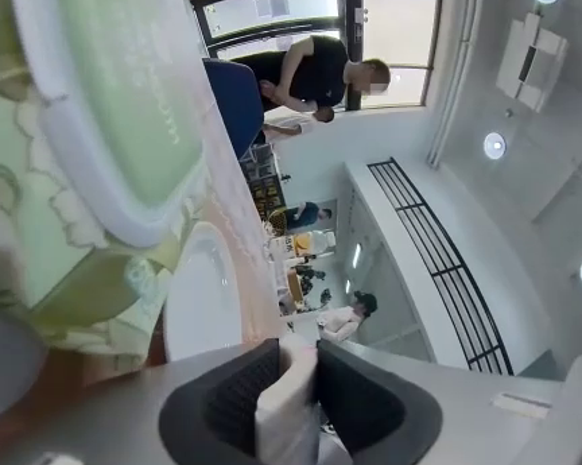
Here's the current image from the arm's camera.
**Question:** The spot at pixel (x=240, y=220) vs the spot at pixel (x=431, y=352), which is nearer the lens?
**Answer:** The nearer one is the spot at pixel (x=240, y=220).

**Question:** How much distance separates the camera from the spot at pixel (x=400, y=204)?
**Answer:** Maybe 13.1 feet.

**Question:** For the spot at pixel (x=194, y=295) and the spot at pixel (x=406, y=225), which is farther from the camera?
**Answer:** The spot at pixel (x=406, y=225) is the farther one.

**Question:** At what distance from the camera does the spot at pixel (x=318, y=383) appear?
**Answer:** Roughly 0.3 feet from the viewpoint.

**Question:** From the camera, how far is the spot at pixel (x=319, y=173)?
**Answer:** I'd estimate 15.5 feet.

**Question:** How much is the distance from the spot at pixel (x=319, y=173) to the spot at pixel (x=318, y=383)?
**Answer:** Best guess: 16.1 feet.

